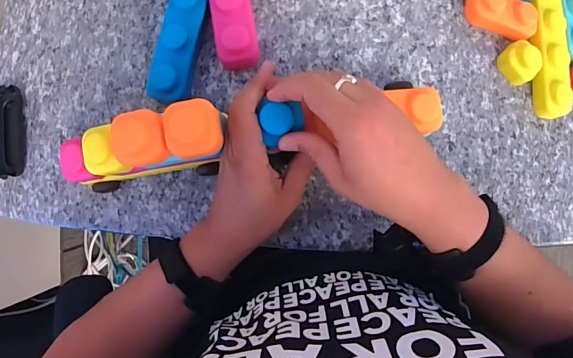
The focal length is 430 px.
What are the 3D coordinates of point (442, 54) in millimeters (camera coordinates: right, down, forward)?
(179, -141, 448)

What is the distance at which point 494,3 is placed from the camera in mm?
408

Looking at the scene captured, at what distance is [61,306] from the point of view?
433mm

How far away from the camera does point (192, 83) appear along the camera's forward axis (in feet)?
1.48

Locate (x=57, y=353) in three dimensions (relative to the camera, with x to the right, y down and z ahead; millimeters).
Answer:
(-219, 172, 341)

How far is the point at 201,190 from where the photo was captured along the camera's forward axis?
45.3 centimetres

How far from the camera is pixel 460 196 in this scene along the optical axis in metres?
0.31

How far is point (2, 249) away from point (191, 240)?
2.108 feet

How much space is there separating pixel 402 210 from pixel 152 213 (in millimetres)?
276

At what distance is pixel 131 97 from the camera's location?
17.86 inches

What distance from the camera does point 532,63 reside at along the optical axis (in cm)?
40.9

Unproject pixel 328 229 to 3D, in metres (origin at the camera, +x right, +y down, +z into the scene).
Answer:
(0.044, 0.054, 0.450)

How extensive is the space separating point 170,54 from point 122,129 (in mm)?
125

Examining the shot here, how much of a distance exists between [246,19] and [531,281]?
14.65 inches

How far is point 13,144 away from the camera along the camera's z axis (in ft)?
1.44

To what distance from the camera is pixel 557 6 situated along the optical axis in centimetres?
41.3

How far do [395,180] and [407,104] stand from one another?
114mm
